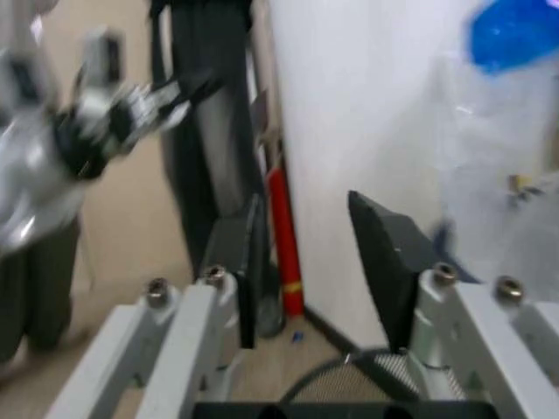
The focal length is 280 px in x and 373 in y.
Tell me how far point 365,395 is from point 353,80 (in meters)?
0.56

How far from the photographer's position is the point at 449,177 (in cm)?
44.2

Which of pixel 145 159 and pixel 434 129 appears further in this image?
pixel 145 159

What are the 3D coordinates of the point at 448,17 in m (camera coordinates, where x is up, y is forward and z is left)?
(0.206, 0.403, -0.242)

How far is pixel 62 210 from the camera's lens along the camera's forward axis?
13.57 inches

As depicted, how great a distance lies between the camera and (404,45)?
1.559 ft

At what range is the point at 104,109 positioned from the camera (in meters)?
0.30

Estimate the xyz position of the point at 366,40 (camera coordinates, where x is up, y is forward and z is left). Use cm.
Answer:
(24.6, 55.0, -17.0)

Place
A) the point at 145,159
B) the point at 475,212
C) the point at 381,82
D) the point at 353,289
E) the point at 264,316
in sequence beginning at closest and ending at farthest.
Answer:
the point at 475,212, the point at 381,82, the point at 353,289, the point at 264,316, the point at 145,159

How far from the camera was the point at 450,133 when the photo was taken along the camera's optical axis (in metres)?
0.43

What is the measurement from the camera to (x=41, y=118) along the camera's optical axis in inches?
12.50

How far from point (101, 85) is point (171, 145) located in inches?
23.74

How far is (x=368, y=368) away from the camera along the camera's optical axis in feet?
2.36

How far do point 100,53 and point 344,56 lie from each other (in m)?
0.48

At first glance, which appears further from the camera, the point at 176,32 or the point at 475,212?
the point at 176,32

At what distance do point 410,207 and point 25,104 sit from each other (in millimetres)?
575

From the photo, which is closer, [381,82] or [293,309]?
[381,82]

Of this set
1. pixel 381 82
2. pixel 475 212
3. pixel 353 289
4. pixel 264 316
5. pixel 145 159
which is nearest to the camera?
pixel 475 212

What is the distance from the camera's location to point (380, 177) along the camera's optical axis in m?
0.58

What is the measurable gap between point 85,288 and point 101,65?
212.8 cm

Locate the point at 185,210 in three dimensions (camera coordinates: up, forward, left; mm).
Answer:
(-2, 925, 311)

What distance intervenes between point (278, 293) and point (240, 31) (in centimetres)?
67.4

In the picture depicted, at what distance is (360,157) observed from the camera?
0.62m
